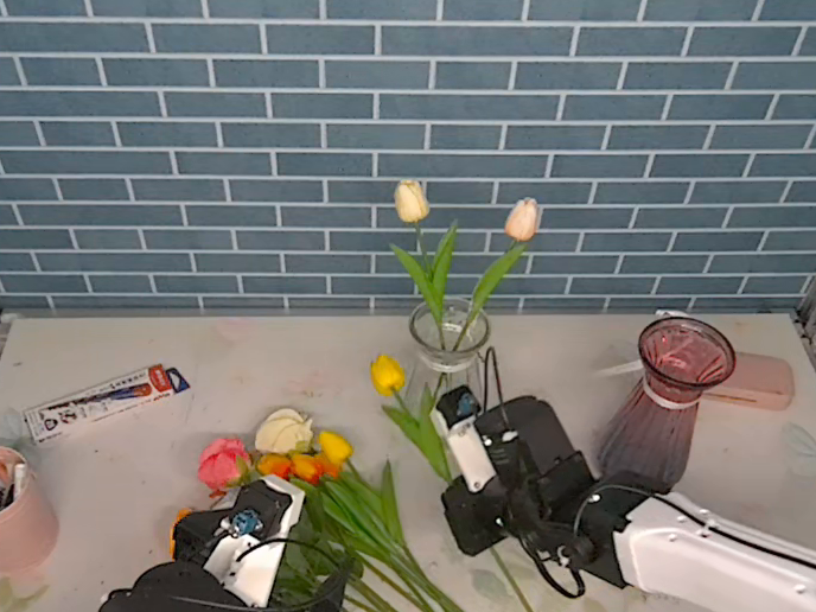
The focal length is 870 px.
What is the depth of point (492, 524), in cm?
78.7
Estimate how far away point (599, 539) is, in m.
0.64
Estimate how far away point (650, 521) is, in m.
0.62
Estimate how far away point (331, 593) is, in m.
0.64
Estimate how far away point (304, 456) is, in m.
1.04
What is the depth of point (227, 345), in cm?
121.0
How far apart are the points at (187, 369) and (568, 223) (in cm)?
54.1
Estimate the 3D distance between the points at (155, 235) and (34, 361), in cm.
23.6
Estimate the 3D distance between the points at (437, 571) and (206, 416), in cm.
36.1
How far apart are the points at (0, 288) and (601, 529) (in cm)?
95.7
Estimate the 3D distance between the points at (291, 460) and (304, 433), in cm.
5.2
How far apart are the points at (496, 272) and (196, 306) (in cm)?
49.8
